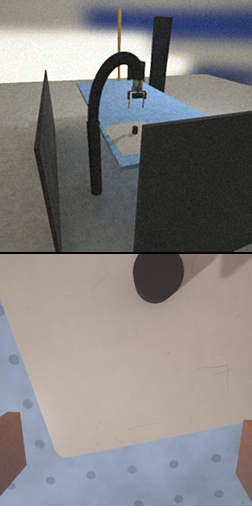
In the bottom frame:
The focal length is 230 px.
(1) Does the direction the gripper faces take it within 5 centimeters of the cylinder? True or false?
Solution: False.
